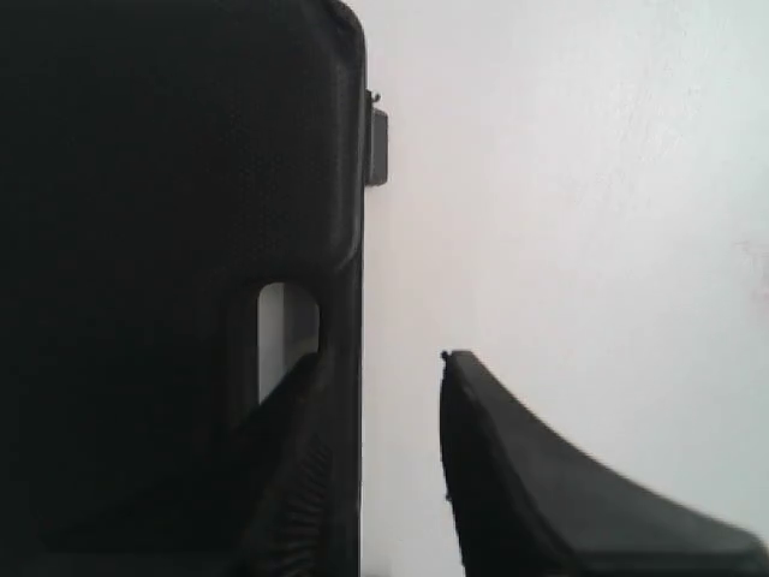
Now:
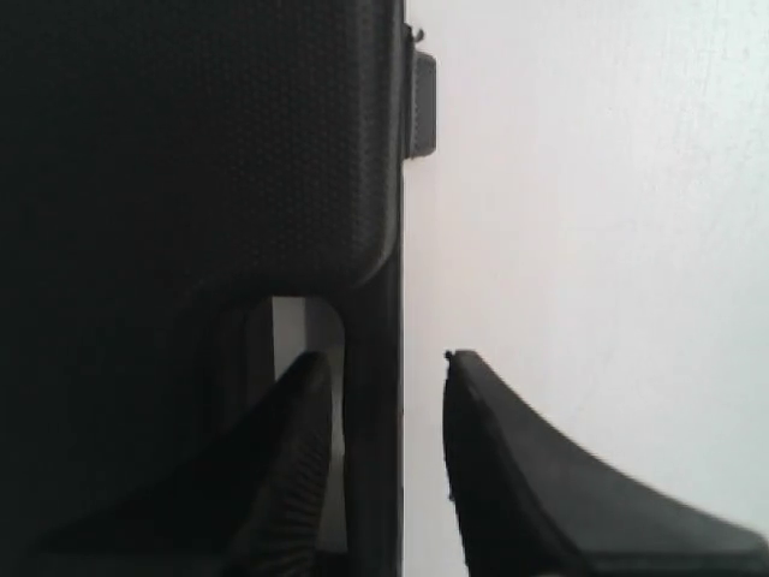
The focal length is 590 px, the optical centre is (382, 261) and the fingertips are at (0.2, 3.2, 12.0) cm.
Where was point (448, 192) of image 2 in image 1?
[399, 213]
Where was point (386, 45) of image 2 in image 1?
[355, 104]
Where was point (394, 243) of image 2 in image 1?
[358, 244]
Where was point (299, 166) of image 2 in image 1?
[289, 183]
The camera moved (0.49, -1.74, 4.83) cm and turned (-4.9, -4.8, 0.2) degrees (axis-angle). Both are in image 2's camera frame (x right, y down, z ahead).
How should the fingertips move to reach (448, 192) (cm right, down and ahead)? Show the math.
In image 1: (399, 213)
Lens distortion: small
Corrected for the turn = (399, 213) rotated by (4.9, 4.8, -0.2) degrees = (449, 161)
Parallax in y = 161 − 192 = -31 px
Pixels from centre = 161 − 261 = -100 px
Depth = (focal length × move down − pixels from centre × move ahead) / parallax = (590 × (-1.74) − (-100) × 4.83) / (-31) = (-1026.6 − (-483)) / (-31) = -543.6 / (-31) = 17.5 cm
Right of the camera = (x − centre x) × depth / focal length = (448 − 382) × 17.5 / 590 = 2.0 cm
Down from the camera = (y − centre y) × depth / focal length = (192 − 261) × 17.5 / 590 = -2.0 cm
From the fingertips = (right, down, depth) − fingertips = (2.0, -2.0, 17.5) − (0.2, 3.2, 12.0) = (1.8, -5.2, 5.5) cm
Is that point where the fingertips would close? no
